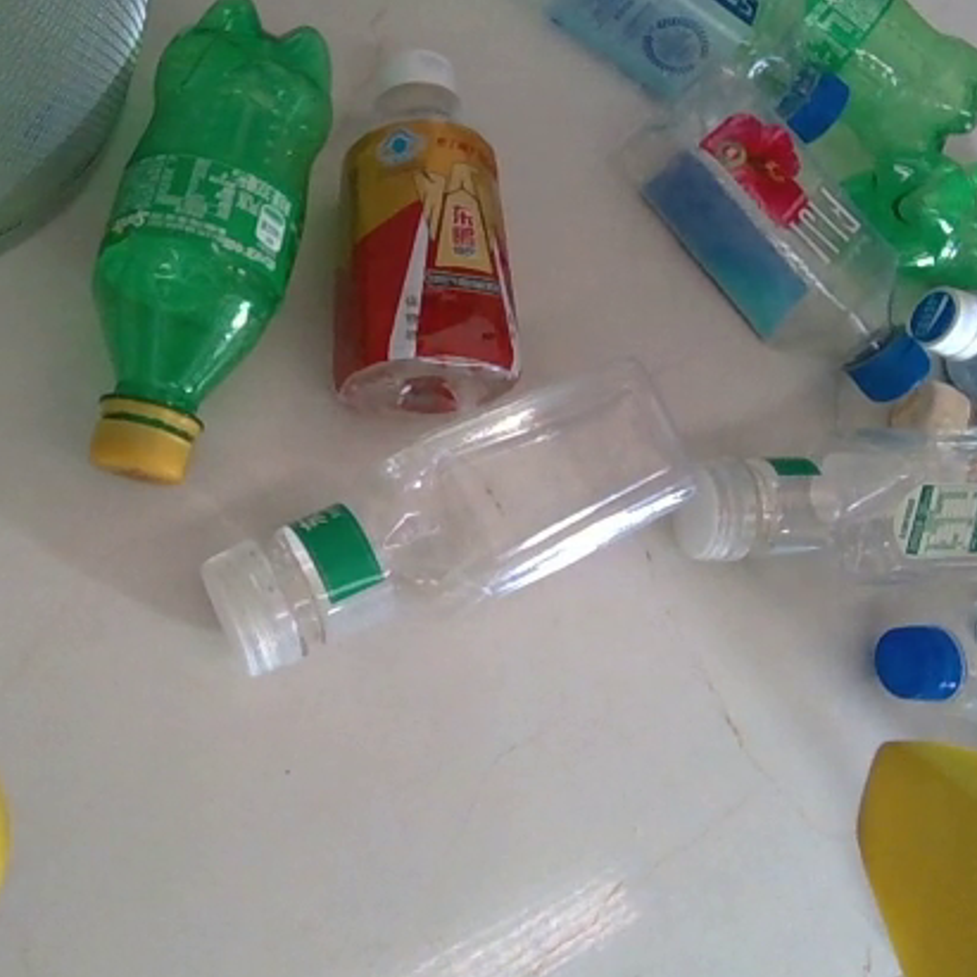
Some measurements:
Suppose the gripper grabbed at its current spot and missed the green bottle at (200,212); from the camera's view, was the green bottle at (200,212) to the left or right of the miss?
Left
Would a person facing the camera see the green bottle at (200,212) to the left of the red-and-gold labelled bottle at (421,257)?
No
